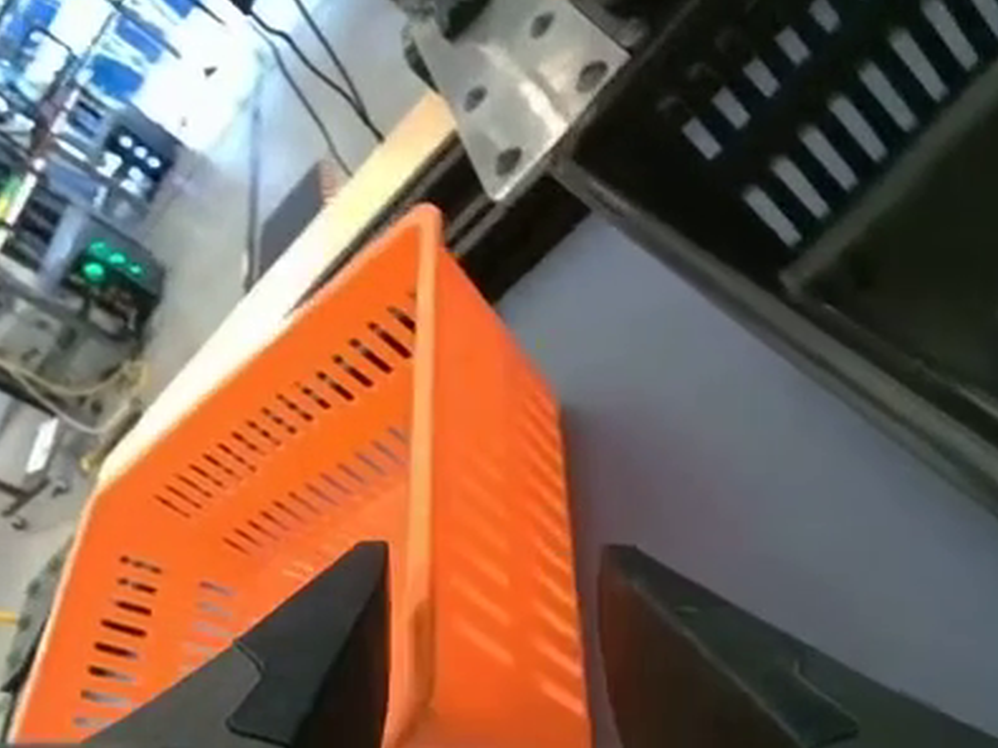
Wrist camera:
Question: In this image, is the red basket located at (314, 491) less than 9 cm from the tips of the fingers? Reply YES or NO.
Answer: NO

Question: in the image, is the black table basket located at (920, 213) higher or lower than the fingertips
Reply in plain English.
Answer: The black table basket located at (920, 213) is higher in the image.

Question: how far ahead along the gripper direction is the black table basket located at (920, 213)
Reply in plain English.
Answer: Something like 5.3 cm.

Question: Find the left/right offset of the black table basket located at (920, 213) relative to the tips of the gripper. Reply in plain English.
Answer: Approximately 7.8 cm to the right.

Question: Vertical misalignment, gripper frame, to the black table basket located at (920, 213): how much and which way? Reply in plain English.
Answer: 4.5 cm up in the wrist view.

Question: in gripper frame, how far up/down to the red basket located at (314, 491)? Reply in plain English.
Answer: Go 4.1 cm down.

